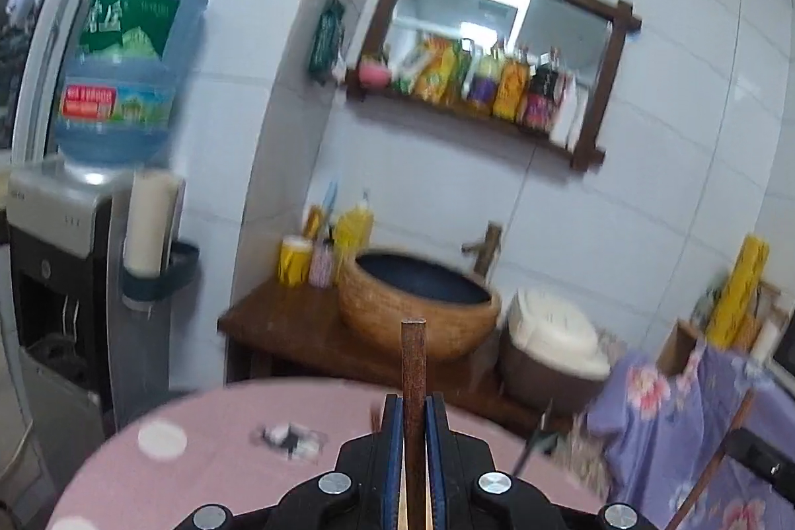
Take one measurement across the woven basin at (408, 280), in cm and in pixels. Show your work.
Physical size ≈ 34.4 cm
Opposite edges: (338, 284), (491, 330)
Size in pixels = √((491 - 338)² + (330 - 284)²) = 160 px
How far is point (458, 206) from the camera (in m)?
1.137
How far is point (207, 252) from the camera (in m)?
0.804
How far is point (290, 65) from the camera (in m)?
0.706
